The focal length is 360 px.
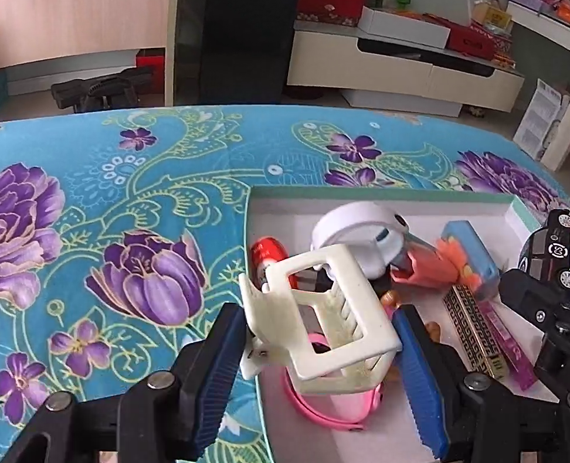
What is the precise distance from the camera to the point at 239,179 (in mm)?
342

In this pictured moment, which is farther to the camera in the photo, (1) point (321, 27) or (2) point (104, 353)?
(1) point (321, 27)

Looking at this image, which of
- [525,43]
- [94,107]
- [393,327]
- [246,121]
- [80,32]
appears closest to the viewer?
[393,327]

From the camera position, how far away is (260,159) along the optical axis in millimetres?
369

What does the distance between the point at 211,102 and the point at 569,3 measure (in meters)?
1.93

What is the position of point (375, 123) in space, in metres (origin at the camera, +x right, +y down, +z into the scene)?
(0.121, -0.146, 0.460)

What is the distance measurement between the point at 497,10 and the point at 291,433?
2209mm

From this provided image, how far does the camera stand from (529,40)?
64.00 inches

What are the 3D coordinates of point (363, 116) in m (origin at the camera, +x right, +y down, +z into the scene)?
(0.106, -0.156, 0.465)

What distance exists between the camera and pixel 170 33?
84.0 cm

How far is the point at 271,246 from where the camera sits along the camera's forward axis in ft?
0.83

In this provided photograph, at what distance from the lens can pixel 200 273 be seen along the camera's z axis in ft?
0.86

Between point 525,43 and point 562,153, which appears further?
point 525,43

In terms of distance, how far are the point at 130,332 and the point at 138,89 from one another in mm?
1216

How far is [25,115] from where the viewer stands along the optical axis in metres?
1.17

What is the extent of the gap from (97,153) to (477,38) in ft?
5.97

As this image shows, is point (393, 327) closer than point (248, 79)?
Yes

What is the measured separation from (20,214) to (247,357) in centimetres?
28.8

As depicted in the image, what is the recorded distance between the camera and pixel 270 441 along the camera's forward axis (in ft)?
0.53

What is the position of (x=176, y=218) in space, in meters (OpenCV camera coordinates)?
(-0.093, -0.011, 0.299)

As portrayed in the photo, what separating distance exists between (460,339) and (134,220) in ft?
0.91

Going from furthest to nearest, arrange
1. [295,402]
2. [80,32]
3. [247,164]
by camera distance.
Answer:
1. [80,32]
2. [247,164]
3. [295,402]

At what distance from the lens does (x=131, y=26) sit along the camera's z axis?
1144 millimetres
